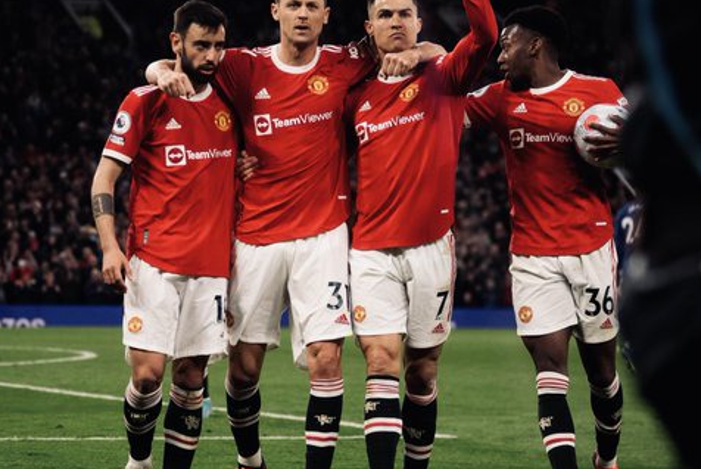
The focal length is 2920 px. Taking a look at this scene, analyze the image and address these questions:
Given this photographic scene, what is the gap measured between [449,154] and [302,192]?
755 millimetres

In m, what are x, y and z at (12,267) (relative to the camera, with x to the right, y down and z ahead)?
(-6.30, 0.62, 54.34)

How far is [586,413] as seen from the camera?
79.6ft

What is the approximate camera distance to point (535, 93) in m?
14.2

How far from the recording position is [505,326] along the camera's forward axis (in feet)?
190

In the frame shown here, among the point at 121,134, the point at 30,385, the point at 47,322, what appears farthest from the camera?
the point at 47,322

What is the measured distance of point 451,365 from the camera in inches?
1423

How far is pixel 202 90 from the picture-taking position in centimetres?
1410

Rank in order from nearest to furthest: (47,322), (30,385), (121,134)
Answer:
1. (121,134)
2. (30,385)
3. (47,322)

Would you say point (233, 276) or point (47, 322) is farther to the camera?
point (47, 322)

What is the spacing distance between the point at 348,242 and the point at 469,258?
44.9 metres

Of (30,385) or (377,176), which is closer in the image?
(377,176)

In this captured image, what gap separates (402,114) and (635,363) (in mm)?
9650

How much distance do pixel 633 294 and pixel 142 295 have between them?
31.3ft

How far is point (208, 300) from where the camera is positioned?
45.0 ft

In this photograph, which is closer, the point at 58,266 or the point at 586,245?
the point at 586,245

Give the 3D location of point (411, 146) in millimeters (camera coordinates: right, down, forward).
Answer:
(290, -415, 13850)

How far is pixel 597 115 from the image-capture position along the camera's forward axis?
44.7 ft

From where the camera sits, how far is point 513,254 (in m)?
14.2

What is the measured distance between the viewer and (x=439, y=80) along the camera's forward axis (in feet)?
45.7

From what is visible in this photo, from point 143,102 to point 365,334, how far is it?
5.03 feet

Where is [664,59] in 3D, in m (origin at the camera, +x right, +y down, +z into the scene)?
(0.43, -0.24, 4.00)

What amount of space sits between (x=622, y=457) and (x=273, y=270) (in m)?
5.33
